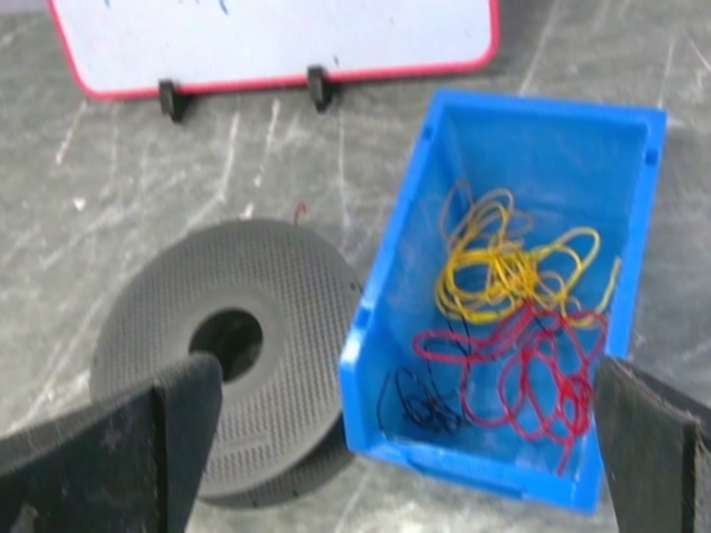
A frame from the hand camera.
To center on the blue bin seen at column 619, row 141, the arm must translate right.
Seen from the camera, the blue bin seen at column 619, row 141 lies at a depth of 416 mm.
